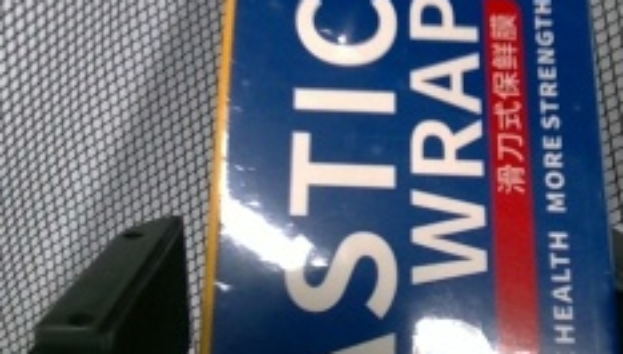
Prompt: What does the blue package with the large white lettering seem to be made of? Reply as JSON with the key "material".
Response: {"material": "cardboard"}

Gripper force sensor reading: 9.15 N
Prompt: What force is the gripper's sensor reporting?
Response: The gripper's force sensor is reporting 9.15 N.

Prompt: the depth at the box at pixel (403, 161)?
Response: Approximately 7.9 centimeters

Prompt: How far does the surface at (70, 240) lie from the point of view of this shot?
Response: Approximately 20.3 centimeters

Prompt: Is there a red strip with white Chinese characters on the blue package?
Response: Yes, there is.

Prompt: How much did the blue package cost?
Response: I can't tell the price of the package from this photo.

